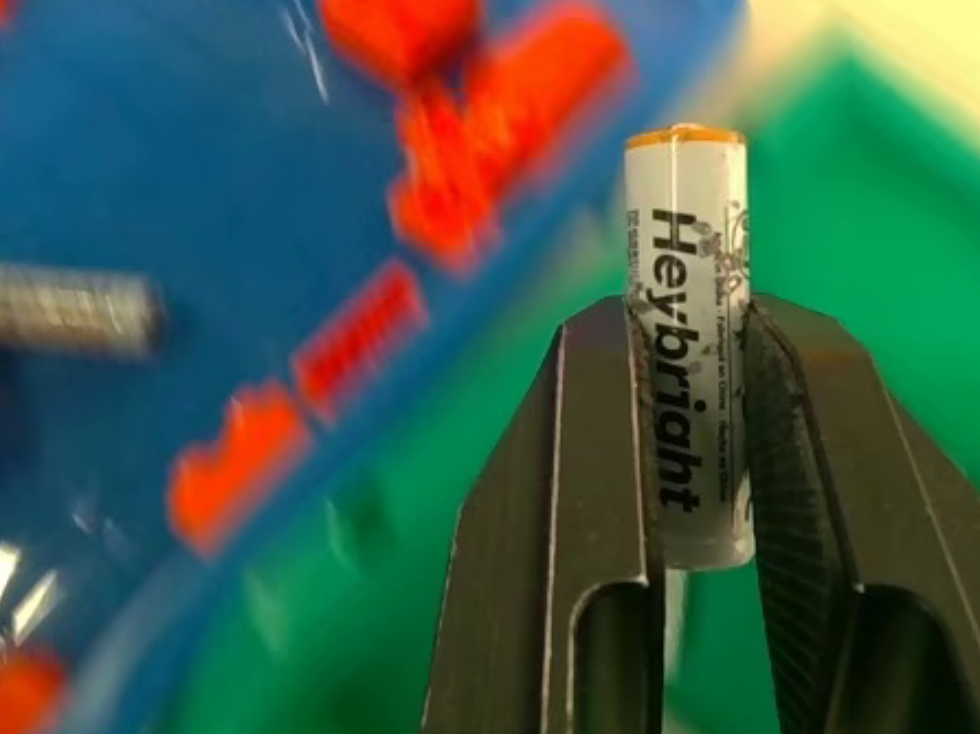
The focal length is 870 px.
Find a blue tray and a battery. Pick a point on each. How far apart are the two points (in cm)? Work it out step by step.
Blue tray: pixel (161, 121), depth ≈ 21.6 cm
Battery: pixel (688, 203), depth ≈ 9.1 cm
Difference across the image ≈ 11.6 cm
Depth difference = 21.6 - 9.1 = 12.5 cm
Total distance = √(difference across the image² + depth difference²) = √(11.6² + 12.5²) = 17.1 cm
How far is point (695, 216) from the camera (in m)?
0.090
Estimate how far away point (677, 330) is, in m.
0.090
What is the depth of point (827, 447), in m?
0.066
